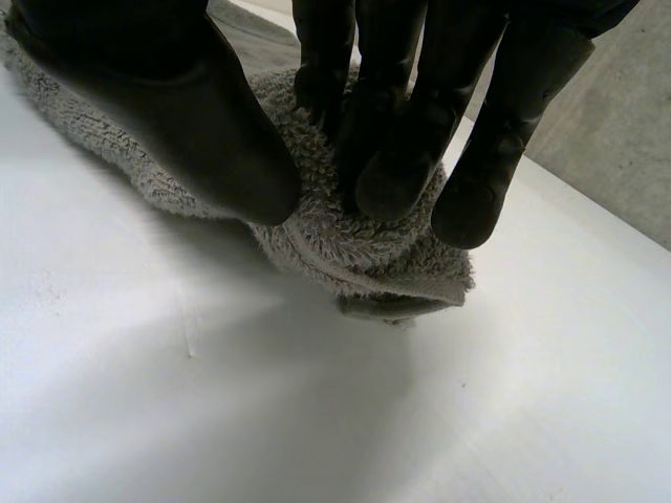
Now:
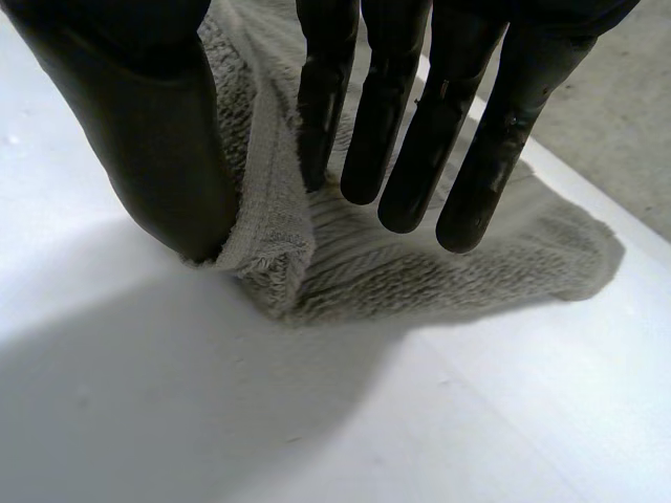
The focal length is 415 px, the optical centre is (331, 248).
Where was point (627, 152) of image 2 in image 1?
out of view
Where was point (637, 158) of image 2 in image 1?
out of view
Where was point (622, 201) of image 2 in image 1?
out of view
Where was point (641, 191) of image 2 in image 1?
out of view
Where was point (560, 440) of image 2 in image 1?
out of view
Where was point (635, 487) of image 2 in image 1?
out of view
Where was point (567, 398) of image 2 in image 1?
out of view
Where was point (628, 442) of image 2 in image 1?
out of view
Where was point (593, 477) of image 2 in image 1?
out of view
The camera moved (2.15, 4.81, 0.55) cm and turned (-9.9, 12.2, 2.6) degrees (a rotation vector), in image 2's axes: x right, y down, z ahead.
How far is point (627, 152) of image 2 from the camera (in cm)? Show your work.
Same point in image 1: out of view, so can't triangulate
Depth by eye ≈ 54.1 cm
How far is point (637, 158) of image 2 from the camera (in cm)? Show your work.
Same point in image 1: out of view, so can't triangulate
Depth by eye ≈ 53.7 cm
